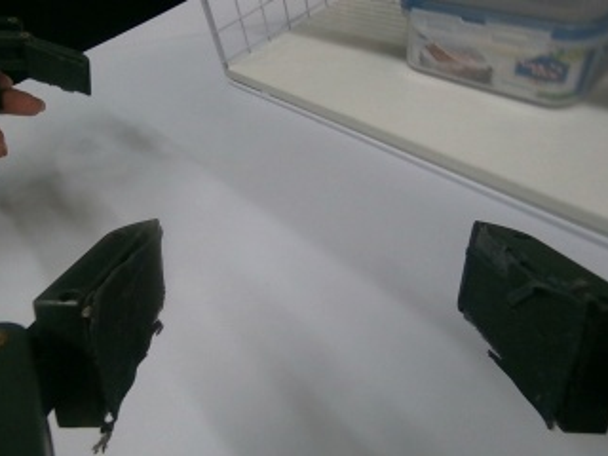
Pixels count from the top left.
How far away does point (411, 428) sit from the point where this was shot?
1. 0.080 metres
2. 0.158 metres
2.

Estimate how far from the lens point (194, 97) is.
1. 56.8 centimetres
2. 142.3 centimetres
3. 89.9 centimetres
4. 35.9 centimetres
4.

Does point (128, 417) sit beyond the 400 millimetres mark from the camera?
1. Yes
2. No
2.

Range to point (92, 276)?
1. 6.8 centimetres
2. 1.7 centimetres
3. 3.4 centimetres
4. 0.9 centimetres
1.

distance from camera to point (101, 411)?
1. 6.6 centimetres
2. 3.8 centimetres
1.

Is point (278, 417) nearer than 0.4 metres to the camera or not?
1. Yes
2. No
1.

